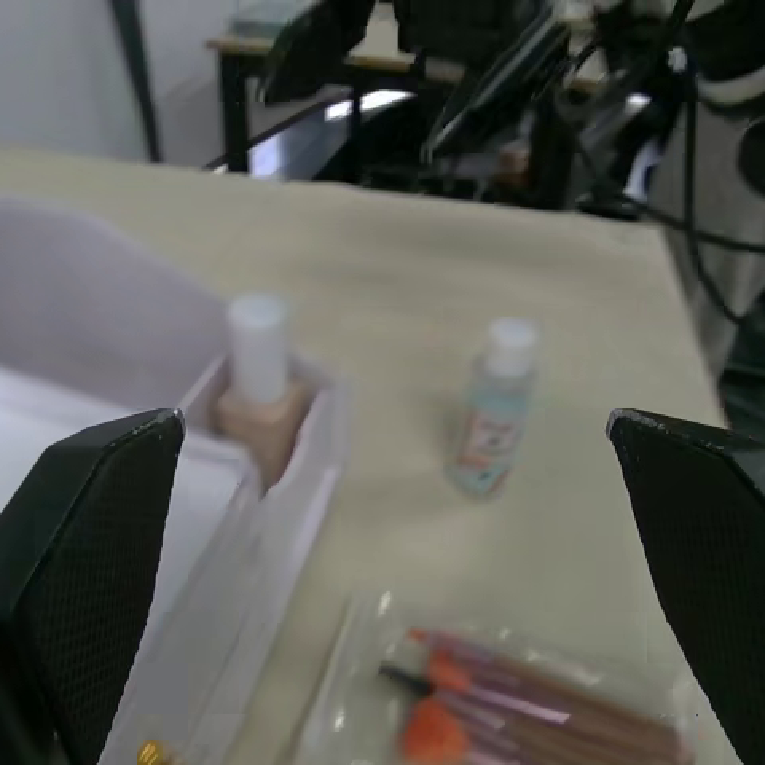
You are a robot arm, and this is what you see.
Is it accurate to tell a viewer of this photo that the white-capped bottle near (498, 397) sits on the left side of the beige bottle near (262, 410)?
no
If this photo were mirrored by mistake, on which side of the beige bottle near (262, 410) would the white-capped bottle near (498, 397) appear, left or right?
left
